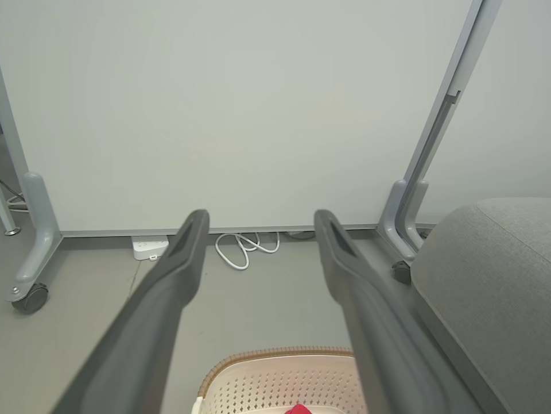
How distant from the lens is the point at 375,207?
2.844ft

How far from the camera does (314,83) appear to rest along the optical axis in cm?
62.0

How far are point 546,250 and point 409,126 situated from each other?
1.389 ft

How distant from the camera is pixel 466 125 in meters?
0.763

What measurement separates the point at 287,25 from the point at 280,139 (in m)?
0.242

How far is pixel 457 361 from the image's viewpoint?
1.740 ft

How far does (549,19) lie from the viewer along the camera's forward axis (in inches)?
24.69

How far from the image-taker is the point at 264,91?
608mm

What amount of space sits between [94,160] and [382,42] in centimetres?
69.7

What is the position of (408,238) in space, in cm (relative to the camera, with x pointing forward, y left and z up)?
(89.3, -42.5, -9.9)

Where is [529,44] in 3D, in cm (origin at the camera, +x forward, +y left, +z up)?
(65.5, -63.4, 40.4)

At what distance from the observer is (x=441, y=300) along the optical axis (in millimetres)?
562

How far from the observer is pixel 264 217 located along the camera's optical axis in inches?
31.49

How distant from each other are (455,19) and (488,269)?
0.548 meters

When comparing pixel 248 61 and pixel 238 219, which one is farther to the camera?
pixel 238 219

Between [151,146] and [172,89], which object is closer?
[172,89]

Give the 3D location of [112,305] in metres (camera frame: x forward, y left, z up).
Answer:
(0.628, 0.372, -0.225)

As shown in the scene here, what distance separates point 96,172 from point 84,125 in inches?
4.45

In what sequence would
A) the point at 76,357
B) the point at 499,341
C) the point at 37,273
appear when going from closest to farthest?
the point at 499,341 < the point at 76,357 < the point at 37,273

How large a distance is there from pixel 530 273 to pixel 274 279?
53.0cm

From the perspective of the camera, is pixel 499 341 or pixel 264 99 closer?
pixel 499 341

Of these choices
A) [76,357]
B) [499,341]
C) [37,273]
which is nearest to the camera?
[499,341]

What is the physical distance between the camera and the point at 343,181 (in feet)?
2.579
